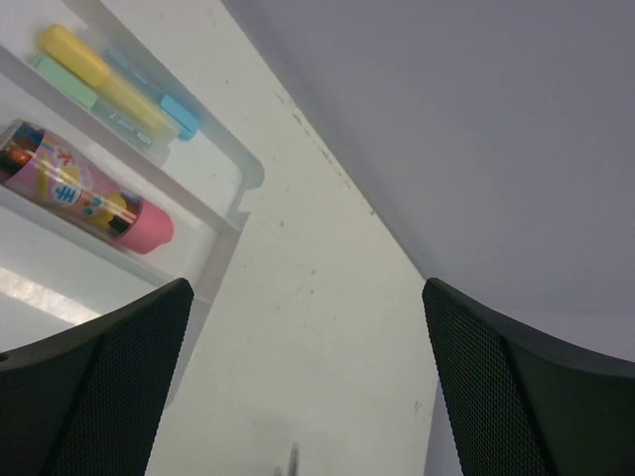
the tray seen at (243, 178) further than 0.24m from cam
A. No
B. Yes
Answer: B. Yes
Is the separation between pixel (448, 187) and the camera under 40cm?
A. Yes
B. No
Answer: B. No
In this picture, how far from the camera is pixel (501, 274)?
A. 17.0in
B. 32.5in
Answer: B. 32.5in
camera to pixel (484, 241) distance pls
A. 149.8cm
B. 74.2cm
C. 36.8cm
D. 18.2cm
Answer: B. 74.2cm
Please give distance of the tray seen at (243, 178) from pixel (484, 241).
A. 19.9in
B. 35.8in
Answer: A. 19.9in
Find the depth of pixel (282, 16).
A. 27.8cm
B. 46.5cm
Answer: B. 46.5cm
